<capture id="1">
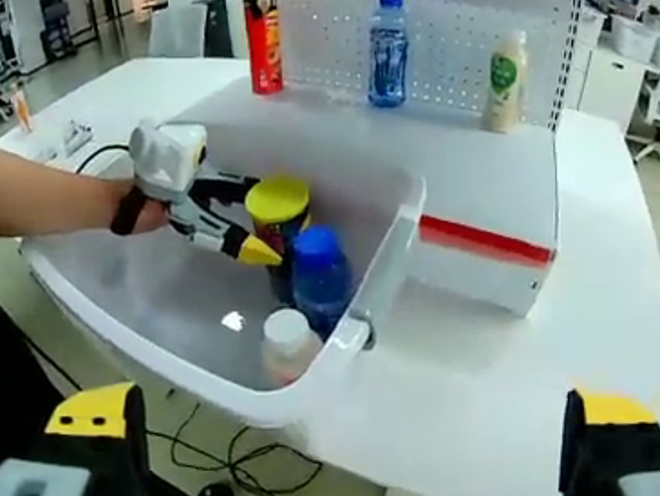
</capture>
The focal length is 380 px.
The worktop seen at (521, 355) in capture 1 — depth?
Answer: 46.4 centimetres
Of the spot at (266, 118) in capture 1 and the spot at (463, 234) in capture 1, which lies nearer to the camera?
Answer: The spot at (463, 234) in capture 1
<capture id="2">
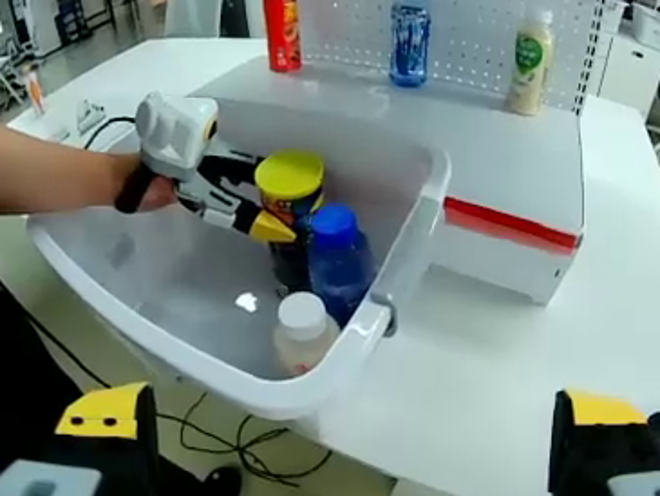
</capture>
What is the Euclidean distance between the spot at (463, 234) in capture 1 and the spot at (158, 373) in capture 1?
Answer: 34.3 centimetres
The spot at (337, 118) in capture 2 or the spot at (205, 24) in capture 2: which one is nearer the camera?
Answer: The spot at (337, 118) in capture 2
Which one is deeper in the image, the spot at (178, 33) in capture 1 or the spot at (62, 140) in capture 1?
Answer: The spot at (178, 33) in capture 1
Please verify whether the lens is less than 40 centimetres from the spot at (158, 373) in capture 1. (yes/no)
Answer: Yes
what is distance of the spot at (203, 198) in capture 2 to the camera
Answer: 36.0 centimetres
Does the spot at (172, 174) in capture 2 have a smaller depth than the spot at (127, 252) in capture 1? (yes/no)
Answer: Yes
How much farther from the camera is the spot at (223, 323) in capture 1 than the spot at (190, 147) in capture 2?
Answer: 20.9 centimetres
